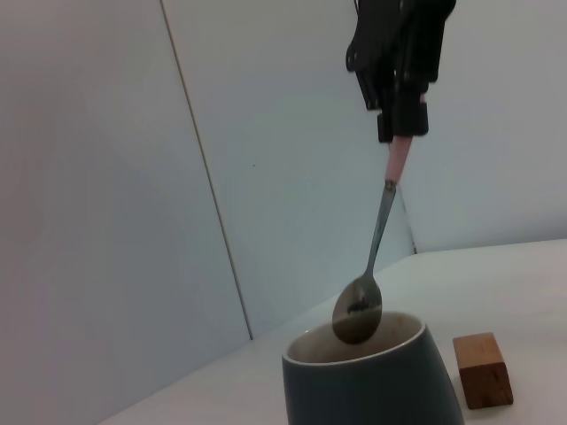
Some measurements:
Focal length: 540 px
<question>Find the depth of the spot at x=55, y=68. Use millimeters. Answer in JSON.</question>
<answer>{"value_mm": 487}</answer>
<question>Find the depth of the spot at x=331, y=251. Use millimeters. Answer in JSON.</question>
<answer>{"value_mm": 717}</answer>
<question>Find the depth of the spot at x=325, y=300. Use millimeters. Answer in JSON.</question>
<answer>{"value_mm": 694}</answer>
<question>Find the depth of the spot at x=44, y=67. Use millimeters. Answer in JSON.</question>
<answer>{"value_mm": 480}</answer>
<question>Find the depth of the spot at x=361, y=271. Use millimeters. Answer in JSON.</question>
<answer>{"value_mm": 753}</answer>
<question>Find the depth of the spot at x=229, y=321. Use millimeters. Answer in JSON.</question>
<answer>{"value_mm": 587}</answer>
